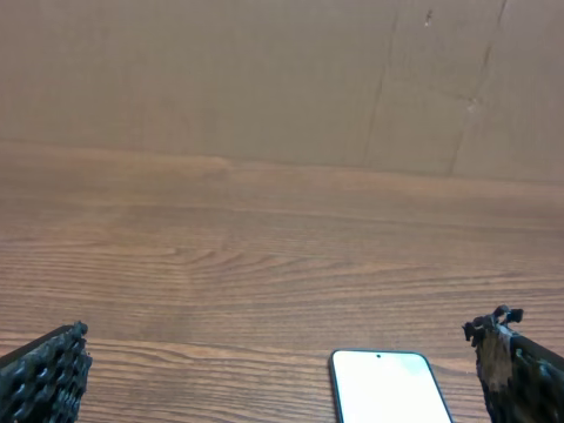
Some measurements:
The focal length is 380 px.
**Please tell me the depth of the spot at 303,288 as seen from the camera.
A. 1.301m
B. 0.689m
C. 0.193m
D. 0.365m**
D

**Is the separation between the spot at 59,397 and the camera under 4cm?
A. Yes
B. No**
B

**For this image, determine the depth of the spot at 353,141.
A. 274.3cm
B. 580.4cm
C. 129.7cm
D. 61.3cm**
D

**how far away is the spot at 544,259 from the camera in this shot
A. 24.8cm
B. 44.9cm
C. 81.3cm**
B

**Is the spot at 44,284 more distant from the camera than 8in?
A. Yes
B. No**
A

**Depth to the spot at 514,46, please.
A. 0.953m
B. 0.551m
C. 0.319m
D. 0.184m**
B

